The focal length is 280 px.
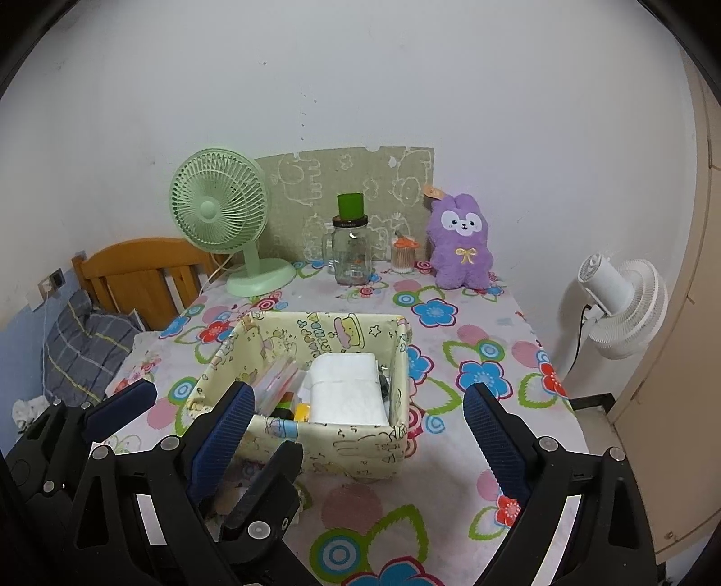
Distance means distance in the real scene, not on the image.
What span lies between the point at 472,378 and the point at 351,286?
32.9 centimetres

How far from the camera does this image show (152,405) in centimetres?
12.5

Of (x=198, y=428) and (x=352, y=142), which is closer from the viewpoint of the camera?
(x=198, y=428)

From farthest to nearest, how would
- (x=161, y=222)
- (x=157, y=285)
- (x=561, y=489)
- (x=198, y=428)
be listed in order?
(x=157, y=285) > (x=161, y=222) > (x=198, y=428) > (x=561, y=489)

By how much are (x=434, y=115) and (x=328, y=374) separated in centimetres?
58.4

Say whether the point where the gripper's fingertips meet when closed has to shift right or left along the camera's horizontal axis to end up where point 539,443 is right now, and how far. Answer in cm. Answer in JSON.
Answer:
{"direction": "right", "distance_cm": 5.5}

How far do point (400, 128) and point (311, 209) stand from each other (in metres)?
0.294

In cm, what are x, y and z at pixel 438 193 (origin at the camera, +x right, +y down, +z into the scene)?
(18.2, -26.3, 57.8)

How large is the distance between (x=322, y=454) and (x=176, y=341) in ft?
1.314

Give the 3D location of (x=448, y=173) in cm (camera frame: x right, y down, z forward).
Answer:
(20.8, -31.4, 56.8)

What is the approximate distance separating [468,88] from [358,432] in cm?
68.8

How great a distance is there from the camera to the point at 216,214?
43.6cm

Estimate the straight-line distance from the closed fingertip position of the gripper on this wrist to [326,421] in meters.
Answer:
0.123

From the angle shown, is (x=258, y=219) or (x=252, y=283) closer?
(x=258, y=219)

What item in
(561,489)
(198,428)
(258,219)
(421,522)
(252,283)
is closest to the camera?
(561,489)

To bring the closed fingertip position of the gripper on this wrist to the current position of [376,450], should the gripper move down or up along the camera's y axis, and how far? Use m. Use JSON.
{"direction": "down", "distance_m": 0.076}

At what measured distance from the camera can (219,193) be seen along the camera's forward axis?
1.367 ft

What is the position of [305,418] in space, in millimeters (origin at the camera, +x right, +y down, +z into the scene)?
(-53, 110, 260)

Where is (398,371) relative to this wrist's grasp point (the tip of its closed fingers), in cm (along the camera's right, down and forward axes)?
(3.5, 2.1, 12.0)

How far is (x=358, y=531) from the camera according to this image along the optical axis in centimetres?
19.5

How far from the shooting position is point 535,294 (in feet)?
2.279

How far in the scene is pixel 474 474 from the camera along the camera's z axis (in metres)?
0.232

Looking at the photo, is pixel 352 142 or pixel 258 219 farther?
pixel 352 142

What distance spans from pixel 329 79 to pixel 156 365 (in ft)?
2.264

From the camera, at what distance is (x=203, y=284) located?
0.801 meters

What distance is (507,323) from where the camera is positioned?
0.443m

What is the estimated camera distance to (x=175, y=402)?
32.6 cm
